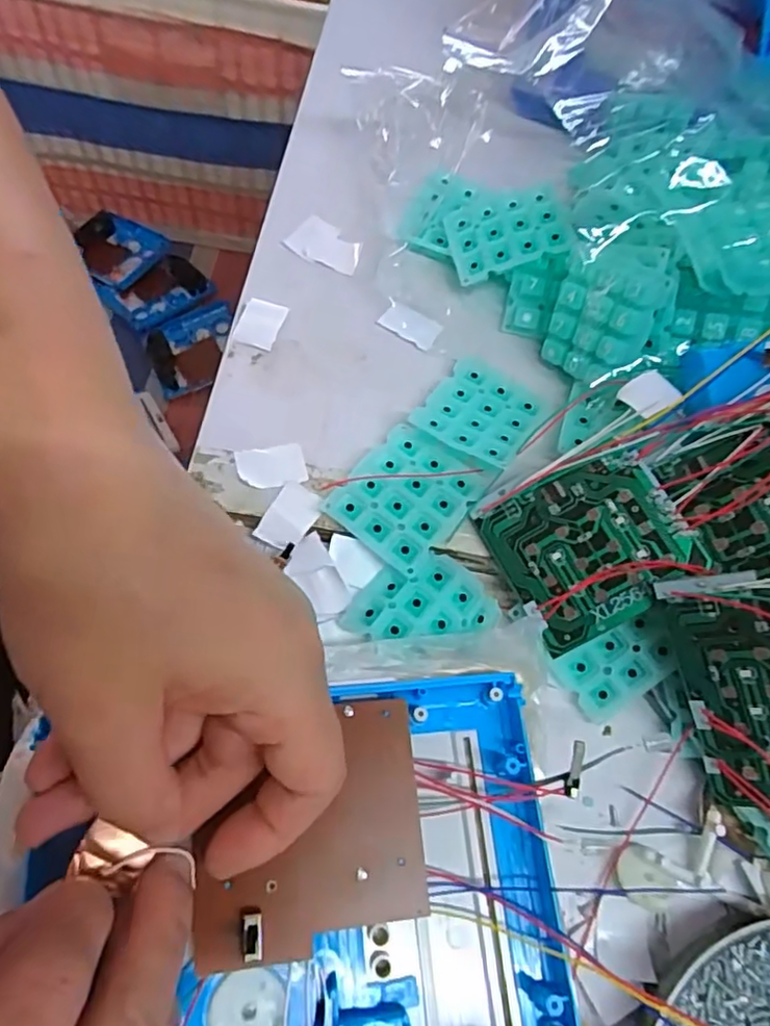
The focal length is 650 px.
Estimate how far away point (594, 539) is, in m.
0.269
